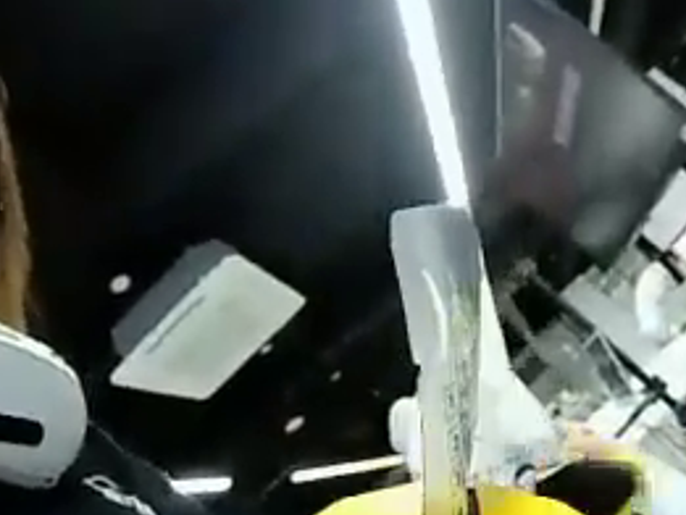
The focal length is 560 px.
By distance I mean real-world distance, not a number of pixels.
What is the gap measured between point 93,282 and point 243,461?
9.398 feet

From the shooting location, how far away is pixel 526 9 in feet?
2.246

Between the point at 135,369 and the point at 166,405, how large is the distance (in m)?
1.133

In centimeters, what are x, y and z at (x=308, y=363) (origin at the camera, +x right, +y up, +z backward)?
(-29.5, -87.2, -450.9)

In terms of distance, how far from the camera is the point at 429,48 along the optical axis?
2535mm

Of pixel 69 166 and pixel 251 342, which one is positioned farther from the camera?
pixel 251 342

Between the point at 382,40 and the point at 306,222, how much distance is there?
3.872ft

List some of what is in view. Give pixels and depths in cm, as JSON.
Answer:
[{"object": "thin pale strip", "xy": [442, 335], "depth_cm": 9.4}]

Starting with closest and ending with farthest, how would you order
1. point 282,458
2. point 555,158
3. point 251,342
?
1. point 555,158
2. point 251,342
3. point 282,458

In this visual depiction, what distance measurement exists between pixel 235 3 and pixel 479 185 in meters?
2.477

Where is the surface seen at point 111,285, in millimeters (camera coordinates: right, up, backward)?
(-1222, -154, -2732)

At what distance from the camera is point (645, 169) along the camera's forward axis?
696 millimetres

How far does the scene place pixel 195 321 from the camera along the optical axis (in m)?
2.818

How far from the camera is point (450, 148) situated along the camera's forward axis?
10.706 ft

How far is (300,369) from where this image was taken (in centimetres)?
447.3

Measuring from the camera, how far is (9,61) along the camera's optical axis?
1.714 m

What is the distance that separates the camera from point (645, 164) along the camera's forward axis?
0.689m

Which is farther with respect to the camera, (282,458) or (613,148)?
(282,458)
